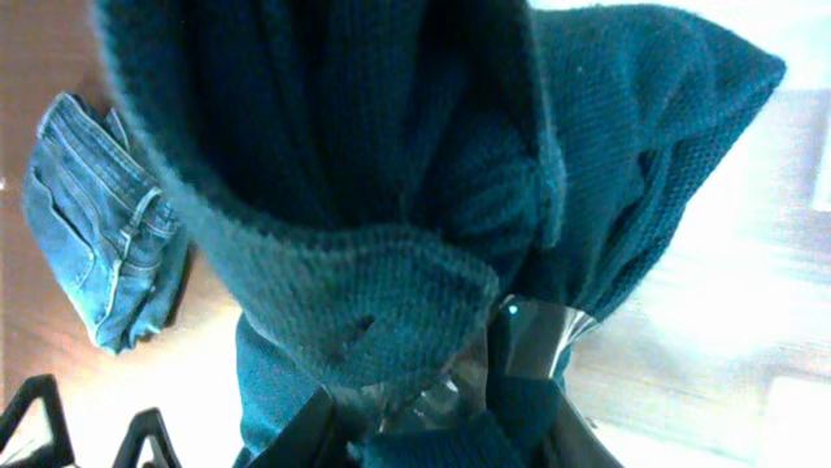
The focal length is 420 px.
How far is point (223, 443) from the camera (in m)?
0.454
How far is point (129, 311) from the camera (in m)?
0.453
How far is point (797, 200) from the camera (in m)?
0.245
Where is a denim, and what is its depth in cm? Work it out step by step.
Location: (111, 235)
Endpoints: (47, 111), (159, 332)
Span in the image = √((159 - 47)² + (332 - 111)²) = 248 px
True span ≈ 27.7 cm
Depth = focal length × true span / span in the image = 420 × 27.7 / 248 = 46.9 cm
